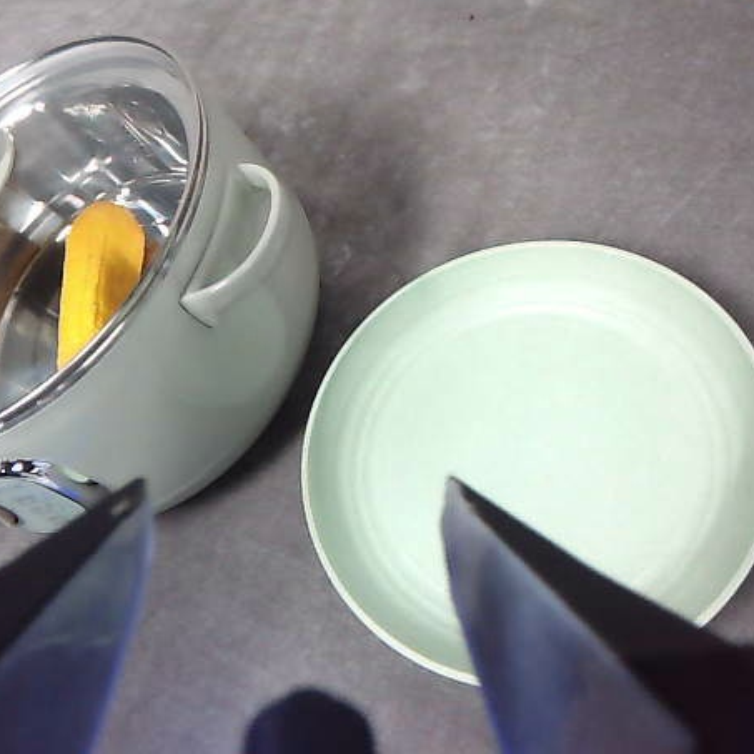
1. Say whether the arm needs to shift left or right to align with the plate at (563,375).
right
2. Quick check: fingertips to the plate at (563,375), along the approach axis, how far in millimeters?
206 millimetres
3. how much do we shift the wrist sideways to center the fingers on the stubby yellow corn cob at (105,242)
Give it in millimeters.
left 105 millimetres
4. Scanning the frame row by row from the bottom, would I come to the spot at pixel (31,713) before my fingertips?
yes
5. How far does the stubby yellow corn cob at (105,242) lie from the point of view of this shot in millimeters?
414 millimetres
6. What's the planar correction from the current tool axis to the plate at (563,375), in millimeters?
right 124 millimetres, then down 64 millimetres
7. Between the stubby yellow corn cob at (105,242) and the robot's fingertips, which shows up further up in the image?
the stubby yellow corn cob at (105,242)
